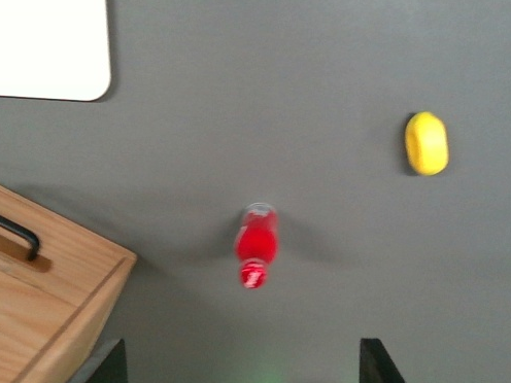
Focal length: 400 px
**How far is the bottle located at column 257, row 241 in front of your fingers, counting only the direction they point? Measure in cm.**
31.1

